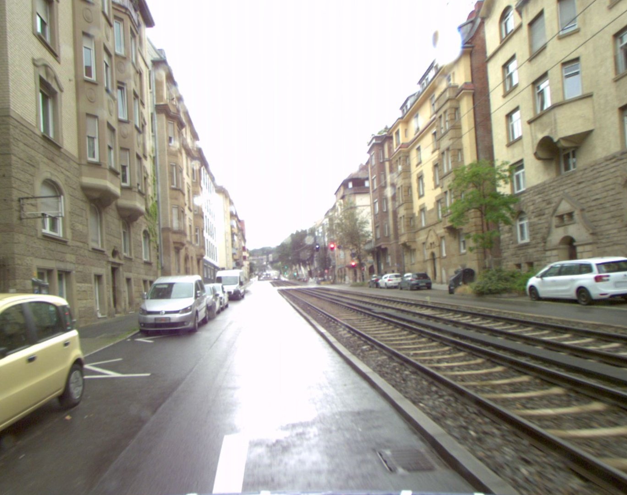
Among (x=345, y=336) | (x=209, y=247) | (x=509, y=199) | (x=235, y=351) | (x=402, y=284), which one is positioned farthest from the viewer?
(x=209, y=247)

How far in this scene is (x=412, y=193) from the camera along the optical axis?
46756 millimetres

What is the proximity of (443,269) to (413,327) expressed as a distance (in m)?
28.0

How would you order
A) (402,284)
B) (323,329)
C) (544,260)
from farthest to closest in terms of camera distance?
(402,284), (544,260), (323,329)

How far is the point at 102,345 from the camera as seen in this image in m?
10.7

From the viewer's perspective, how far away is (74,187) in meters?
14.6

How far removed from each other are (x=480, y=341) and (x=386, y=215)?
4698 centimetres

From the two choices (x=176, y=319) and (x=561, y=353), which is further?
(x=176, y=319)

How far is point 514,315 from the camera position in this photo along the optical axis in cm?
1343

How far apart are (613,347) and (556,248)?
688 inches

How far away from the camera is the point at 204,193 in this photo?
49.9 metres

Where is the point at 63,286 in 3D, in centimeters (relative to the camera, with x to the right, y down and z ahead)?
(-885, 136, 1368)

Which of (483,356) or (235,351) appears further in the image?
(235,351)

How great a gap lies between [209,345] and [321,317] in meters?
7.15

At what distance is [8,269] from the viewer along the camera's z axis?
10.4 m

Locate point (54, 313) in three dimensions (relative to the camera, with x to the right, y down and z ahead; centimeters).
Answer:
(-333, 84, 494)

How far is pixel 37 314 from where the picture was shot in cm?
451

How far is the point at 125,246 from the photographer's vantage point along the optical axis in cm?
2023

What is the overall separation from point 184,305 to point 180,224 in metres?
20.7

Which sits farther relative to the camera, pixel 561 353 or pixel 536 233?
pixel 536 233

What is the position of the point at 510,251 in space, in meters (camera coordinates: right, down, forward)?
(12.74, 0.40, 29.48)

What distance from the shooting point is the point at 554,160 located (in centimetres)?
2522

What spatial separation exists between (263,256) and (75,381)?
241ft
